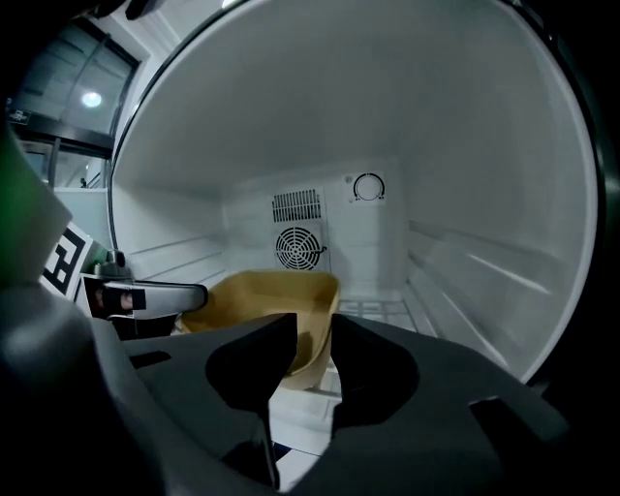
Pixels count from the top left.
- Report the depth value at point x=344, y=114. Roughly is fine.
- About 10 cm.
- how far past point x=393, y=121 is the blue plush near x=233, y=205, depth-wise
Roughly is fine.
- I can't tell, because I don't see any blue plush.
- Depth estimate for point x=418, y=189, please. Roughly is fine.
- Somewhere near 14 cm.
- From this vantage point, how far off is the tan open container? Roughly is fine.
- About 18 cm.
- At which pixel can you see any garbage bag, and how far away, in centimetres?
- I can't find the garbage bag in this picture.
